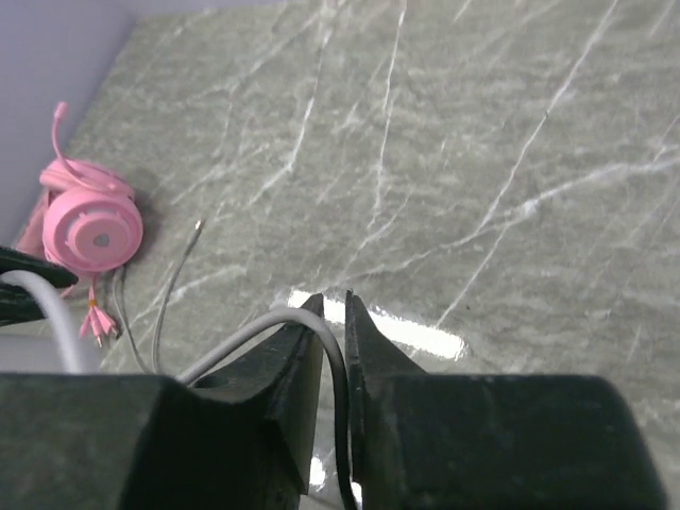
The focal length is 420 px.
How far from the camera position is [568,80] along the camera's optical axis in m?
0.39

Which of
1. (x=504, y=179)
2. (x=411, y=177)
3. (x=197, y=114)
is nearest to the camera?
(x=504, y=179)

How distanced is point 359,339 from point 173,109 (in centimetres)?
62.7

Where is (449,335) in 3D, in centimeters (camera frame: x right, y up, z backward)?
(8.6, -6.9, -35.1)

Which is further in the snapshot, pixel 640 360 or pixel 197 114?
pixel 197 114

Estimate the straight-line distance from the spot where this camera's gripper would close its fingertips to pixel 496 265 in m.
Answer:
0.25

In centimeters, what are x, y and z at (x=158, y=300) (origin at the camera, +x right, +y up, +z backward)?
(-22.5, -5.7, -49.6)

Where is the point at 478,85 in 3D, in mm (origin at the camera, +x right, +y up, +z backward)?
(134, 171, -426)

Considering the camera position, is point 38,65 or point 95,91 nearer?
point 38,65

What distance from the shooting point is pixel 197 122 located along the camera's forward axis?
1.925 ft

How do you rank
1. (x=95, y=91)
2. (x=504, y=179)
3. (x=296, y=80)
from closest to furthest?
(x=504, y=179), (x=296, y=80), (x=95, y=91)

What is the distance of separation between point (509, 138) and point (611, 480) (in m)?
0.41

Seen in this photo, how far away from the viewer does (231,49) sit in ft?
2.02

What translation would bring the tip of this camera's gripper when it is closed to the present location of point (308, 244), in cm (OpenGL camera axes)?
(-3.6, 2.7, -29.0)

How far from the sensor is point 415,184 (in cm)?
41.4

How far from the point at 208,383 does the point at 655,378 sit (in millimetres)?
325

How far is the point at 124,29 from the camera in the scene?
76.3cm

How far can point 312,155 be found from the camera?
1.576ft

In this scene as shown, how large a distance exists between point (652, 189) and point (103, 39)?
858 mm

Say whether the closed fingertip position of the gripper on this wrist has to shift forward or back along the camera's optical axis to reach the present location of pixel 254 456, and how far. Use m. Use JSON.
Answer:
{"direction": "back", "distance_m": 0.083}

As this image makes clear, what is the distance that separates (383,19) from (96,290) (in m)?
0.50

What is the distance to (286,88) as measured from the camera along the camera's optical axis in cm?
53.9

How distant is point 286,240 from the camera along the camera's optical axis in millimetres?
452

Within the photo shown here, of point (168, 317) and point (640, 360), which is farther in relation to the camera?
point (168, 317)

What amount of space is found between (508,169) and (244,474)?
1.230 ft

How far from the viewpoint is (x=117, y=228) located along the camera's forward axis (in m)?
0.49

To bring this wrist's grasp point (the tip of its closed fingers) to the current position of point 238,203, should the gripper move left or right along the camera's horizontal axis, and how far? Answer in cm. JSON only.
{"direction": "left", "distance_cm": 12.5}
